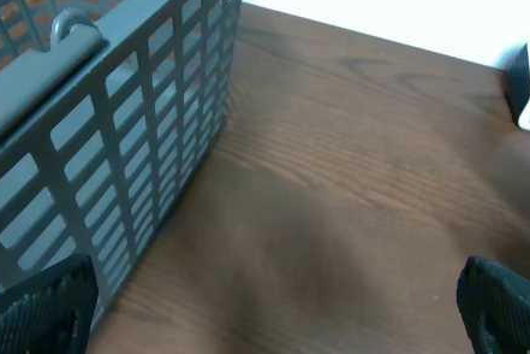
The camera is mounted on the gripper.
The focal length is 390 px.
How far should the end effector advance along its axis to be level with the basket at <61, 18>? about 65 millimetres
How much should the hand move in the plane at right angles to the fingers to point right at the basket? left: 72 millimetres, up: 51 millimetres
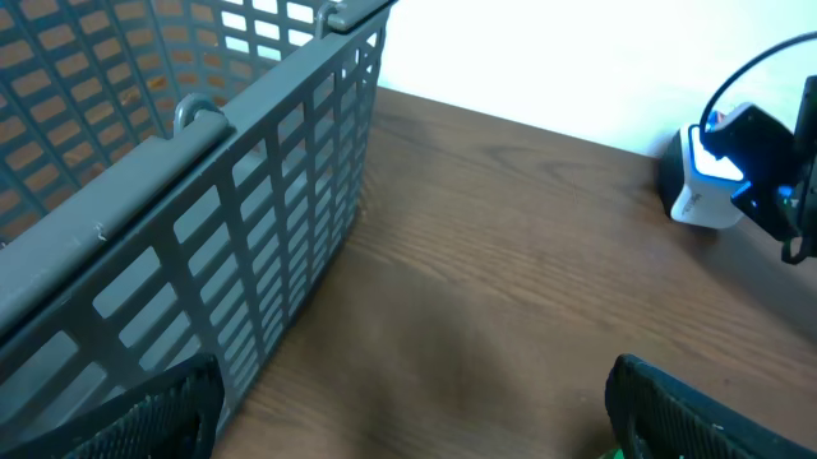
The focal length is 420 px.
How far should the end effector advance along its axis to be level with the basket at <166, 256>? about 60 millimetres
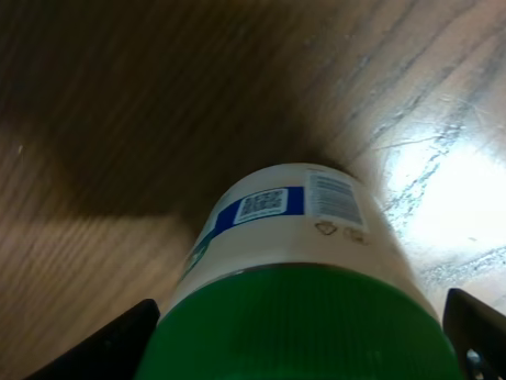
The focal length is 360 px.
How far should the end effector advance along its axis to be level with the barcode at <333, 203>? about 12 millimetres
